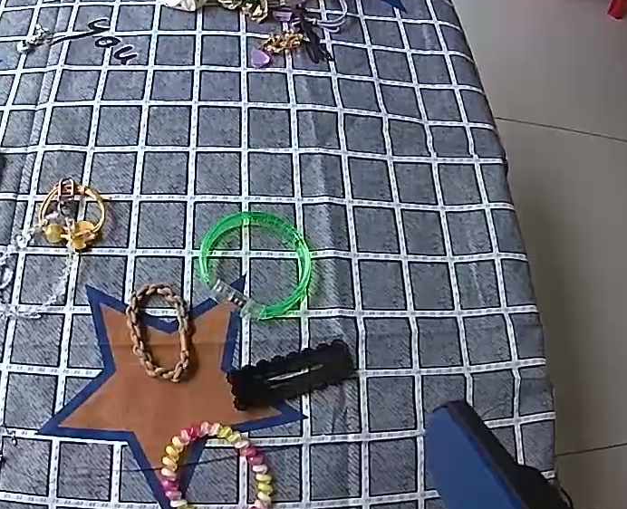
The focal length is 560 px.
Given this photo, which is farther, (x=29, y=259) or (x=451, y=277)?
(x=451, y=277)

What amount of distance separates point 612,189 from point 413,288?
3.652 ft

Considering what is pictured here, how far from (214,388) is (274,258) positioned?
101mm

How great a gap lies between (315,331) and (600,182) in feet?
3.815

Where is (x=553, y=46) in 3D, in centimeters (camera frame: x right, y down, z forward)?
(72.0, -57.9, 143.3)

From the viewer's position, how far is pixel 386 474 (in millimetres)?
347

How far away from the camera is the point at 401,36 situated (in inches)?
20.41

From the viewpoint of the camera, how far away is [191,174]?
1.340 ft

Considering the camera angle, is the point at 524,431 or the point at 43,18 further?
the point at 43,18

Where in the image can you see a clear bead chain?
(26,279)

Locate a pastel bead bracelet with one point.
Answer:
(218, 478)

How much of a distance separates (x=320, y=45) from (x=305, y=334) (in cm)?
27.0

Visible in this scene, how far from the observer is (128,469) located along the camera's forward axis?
12.45 inches

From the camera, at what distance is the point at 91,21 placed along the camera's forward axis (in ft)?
1.490

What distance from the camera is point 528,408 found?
383 millimetres

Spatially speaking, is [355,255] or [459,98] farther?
[459,98]

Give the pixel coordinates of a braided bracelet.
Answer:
(159, 331)

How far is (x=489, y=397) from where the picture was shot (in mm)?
381

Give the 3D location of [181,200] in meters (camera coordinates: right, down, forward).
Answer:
(-0.096, -0.039, 0.398)

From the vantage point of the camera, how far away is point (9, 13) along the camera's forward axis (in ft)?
1.459

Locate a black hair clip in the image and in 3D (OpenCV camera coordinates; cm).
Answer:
(294,374), at (-1.1, 7.8, 36.0)

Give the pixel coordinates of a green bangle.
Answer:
(257, 263)
